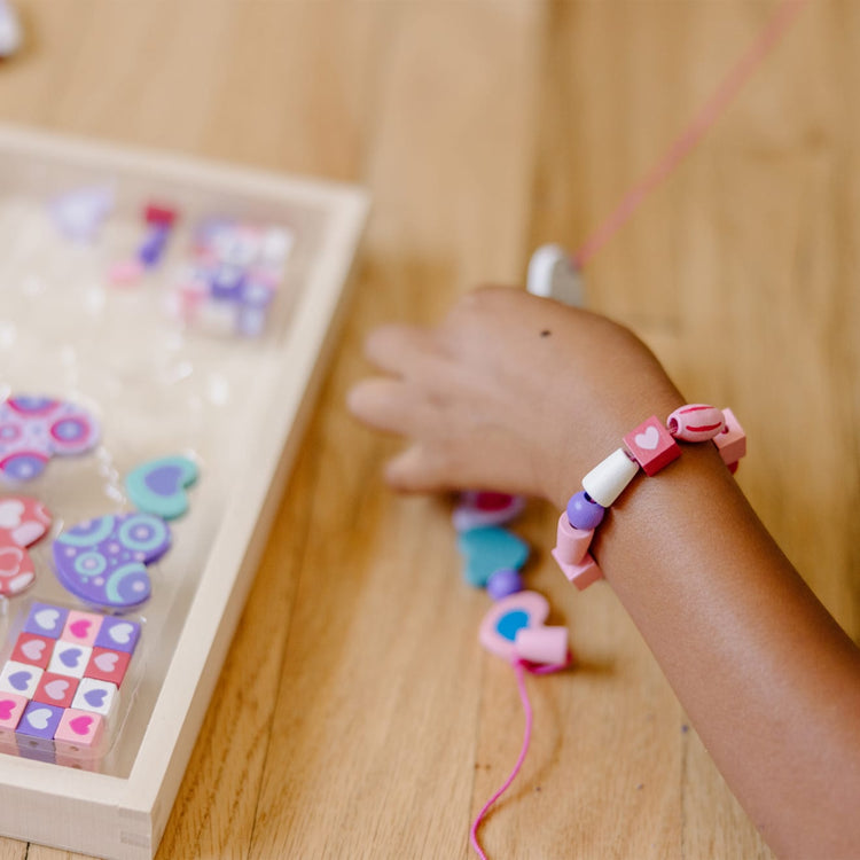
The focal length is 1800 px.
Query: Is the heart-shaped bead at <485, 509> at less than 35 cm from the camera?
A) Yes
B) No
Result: B
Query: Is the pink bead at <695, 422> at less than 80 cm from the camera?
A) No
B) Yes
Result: B
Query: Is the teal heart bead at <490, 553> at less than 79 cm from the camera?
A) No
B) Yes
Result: B
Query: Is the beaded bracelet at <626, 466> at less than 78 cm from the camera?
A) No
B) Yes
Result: B
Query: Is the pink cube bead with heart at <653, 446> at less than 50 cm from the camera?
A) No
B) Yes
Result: B
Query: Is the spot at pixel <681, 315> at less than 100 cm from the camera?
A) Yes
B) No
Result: A
